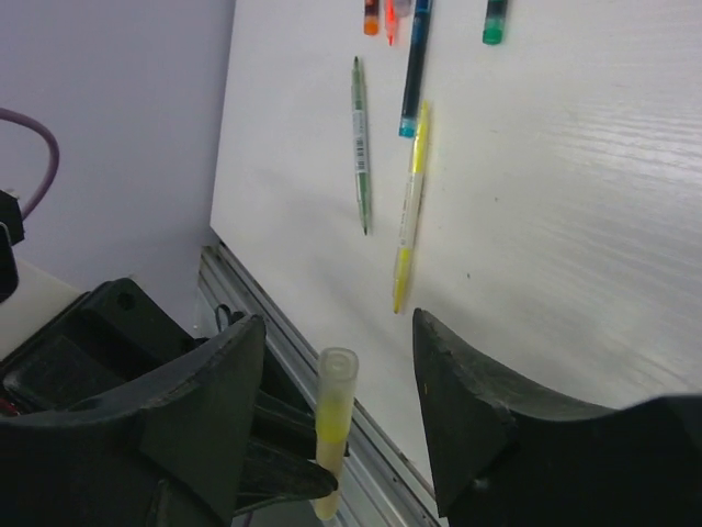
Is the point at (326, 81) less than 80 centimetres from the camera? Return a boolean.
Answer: true
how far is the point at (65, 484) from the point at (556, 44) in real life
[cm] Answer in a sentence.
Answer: The point at (556, 44) and the point at (65, 484) are 23 centimetres apart.
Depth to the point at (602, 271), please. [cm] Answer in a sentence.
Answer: The distance from the camera to the point at (602, 271) is 18 centimetres.
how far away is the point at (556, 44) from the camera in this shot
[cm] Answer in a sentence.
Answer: The point at (556, 44) has a depth from the camera of 20 centimetres.
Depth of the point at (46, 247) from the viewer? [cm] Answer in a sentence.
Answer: The point at (46, 247) has a depth from the camera of 58 centimetres.
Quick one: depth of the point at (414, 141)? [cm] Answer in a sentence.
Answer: The point at (414, 141) sits 27 centimetres from the camera.
